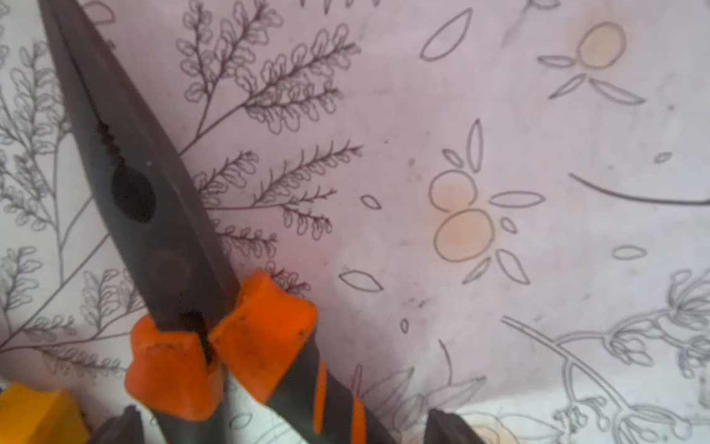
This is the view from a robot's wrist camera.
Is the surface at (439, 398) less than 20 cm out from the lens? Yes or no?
yes
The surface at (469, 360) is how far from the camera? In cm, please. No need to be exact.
11
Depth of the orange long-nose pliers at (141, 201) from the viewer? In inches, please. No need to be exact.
3
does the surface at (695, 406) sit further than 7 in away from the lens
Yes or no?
no
